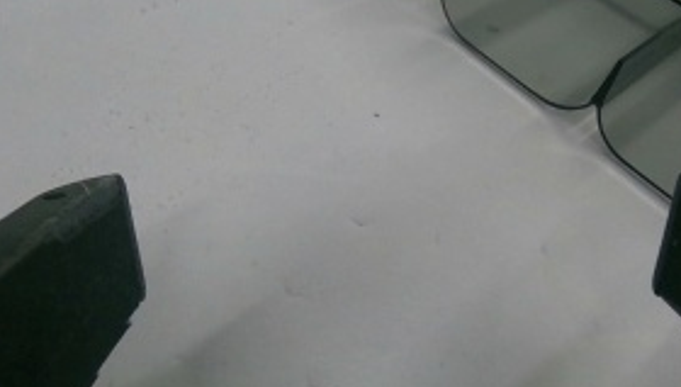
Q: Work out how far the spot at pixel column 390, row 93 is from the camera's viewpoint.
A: Estimated at 152 mm.
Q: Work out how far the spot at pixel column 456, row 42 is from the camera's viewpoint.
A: Estimated at 167 mm.
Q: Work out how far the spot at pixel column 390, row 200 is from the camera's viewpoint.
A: Estimated at 130 mm.
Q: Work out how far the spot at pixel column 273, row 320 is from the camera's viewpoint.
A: Estimated at 110 mm.
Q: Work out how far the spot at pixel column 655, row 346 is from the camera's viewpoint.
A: Estimated at 112 mm.
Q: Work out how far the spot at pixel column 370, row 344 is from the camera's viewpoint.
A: Estimated at 108 mm.
